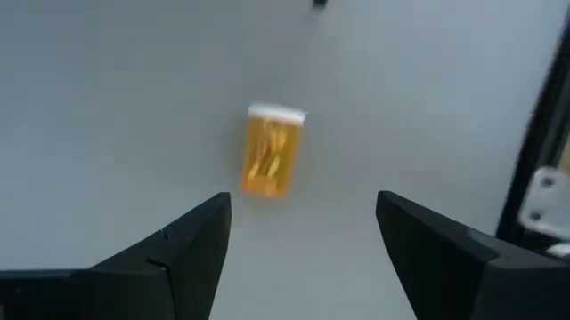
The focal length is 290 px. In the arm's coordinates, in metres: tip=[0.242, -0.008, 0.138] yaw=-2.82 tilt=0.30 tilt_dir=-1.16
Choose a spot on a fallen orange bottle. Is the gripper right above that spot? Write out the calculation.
Fallen orange bottle: at (270, 159)
Going straight down, the gripper lands at: (299, 167)
Gap right in the picture ≈ -0.025 m
Gap up in the picture ≈ 0.008 m
Picture right, in the arm's axes = (cos(yaw), sin(yaw)) = (cos(-2.82), sin(-2.82)) = (-0.949, -0.316)
Picture up, in the arm's axes = (-sin(yaw), cos(yaw)) = (0.316, -0.949)
Move = gap right · picture right + gap up · picture up = -0.025 · (-0.949, -0.316) + 0.008 · (0.316, -0.949) = (0.026, 0.000) m
New position = tip + move = (0.242, -0.008) + (0.026, 0.000) = (0.268, -0.008) m
Length of the move = √(0.026² + 0.000²) = 0.026 m
Lined up (within 0.02 m)? 0.026 ≥ 0.02, so no
